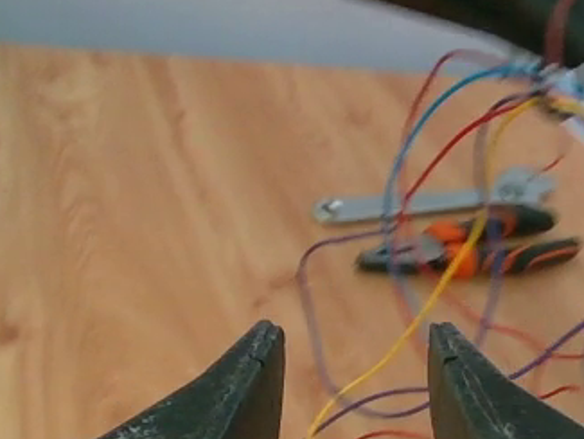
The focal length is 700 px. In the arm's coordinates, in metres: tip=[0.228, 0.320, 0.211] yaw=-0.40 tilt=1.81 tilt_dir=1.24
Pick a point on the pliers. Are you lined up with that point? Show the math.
Pliers: pixel (439, 245)
Spot straight below the gripper: below the picture
Error right in the picture: about 0.118 m
Error up in the picture: about 0.308 m
Picture right, in the arm's axes = (cos(yaw), sin(yaw)) = (cos(-0.40), sin(-0.40)) = (0.921, -0.389)
Picture up, in the arm's axes = (-sin(yaw), cos(yaw)) = (0.389, 0.921)
Move = error right * picture right + error up * picture up = 0.118 * (0.921, -0.389) + 0.308 * (0.389, 0.921) = (0.228, 0.238) m
New position = tip + move = (0.228, 0.320) + (0.228, 0.238) = (0.456, 0.558) m
Length of the move = sqrt(0.228^2 + 0.238^2) = 0.330 m
Lined up (within 0.02 m)? 0.330 >= 0.02, so no
